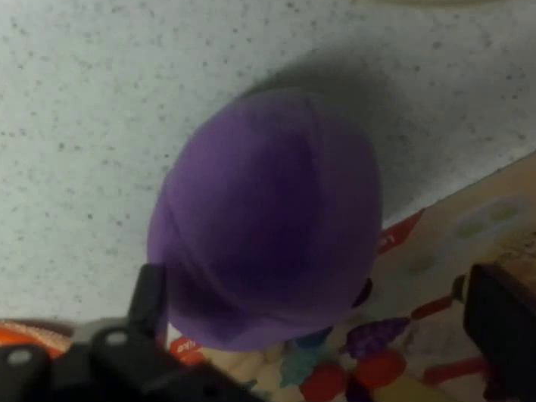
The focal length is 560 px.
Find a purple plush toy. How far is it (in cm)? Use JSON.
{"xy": [265, 225], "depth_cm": 14.2}
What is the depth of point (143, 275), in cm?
14.7
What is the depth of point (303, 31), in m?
0.17
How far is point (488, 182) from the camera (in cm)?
20.1
